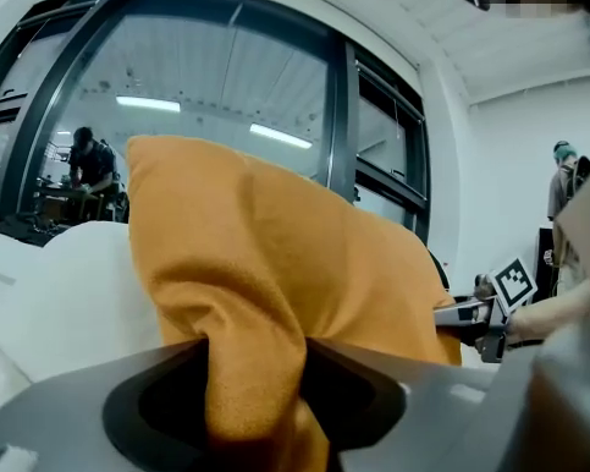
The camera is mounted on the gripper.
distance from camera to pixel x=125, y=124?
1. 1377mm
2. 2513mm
2

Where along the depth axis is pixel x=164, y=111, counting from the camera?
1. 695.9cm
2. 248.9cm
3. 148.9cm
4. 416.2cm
2

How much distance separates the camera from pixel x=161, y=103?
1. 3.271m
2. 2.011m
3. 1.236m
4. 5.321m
2

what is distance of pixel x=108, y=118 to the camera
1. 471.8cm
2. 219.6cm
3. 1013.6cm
2

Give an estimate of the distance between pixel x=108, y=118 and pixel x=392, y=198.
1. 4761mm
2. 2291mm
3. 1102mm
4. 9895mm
1

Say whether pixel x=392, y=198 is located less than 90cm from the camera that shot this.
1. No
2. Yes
1

